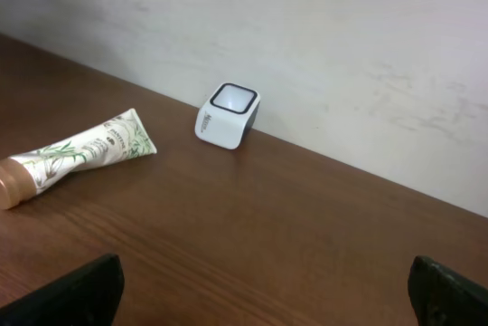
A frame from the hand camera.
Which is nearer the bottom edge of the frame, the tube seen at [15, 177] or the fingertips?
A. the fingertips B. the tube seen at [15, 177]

A

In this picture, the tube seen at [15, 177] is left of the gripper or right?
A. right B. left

B

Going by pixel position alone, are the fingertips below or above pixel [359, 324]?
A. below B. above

B

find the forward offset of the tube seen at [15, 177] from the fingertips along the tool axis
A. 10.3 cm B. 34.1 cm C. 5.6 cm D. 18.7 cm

D

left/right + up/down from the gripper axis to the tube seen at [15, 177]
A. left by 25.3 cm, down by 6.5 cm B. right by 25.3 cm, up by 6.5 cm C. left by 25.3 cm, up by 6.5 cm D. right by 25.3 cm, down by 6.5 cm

A

